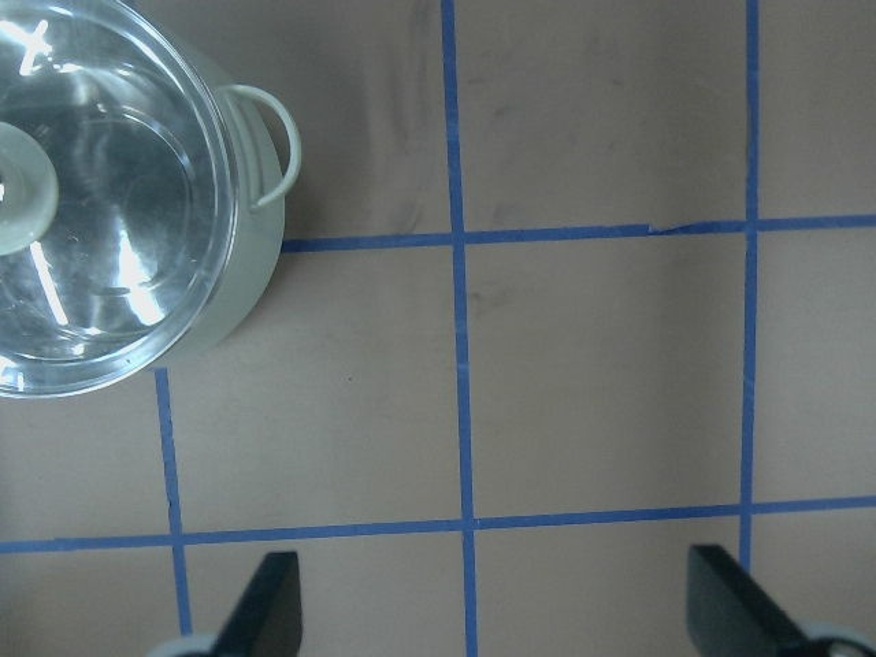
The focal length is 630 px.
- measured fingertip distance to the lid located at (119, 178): 41.2 cm
